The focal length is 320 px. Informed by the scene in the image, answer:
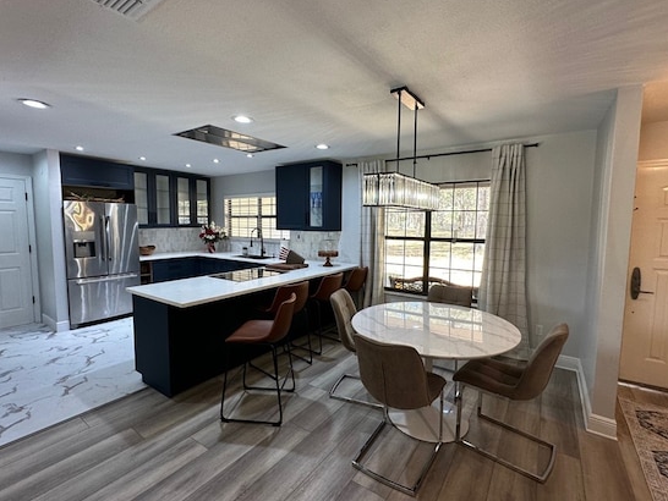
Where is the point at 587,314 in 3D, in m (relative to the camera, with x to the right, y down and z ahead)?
(2.35, 0.59, 2.99)

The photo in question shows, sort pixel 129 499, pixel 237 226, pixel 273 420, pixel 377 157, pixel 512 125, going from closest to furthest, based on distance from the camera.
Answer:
1. pixel 129 499
2. pixel 273 420
3. pixel 512 125
4. pixel 377 157
5. pixel 237 226

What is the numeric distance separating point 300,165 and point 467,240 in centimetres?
253

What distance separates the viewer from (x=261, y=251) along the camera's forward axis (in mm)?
5624

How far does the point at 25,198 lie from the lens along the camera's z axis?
4.43m

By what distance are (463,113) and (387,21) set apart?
1.46 meters

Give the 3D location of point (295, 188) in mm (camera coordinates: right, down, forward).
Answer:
(-576, -927, 4779)

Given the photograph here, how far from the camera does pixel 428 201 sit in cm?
265

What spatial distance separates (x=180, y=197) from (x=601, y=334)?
20.3 feet

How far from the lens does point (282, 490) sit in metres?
1.80

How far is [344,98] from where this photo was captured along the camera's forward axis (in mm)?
2301

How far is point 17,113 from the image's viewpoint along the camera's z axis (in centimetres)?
262

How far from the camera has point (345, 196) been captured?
15.3ft

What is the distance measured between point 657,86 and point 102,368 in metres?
5.04

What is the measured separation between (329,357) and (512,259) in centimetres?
222

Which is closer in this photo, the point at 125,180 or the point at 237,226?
the point at 125,180

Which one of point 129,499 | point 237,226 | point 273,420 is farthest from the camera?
point 237,226

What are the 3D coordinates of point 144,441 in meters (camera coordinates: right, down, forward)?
(-1.26, 1.28, 2.16)

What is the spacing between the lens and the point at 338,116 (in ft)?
8.86

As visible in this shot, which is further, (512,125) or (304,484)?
(512,125)

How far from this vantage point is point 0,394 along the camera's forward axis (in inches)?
107

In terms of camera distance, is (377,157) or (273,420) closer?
(273,420)

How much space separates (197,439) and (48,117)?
2917mm
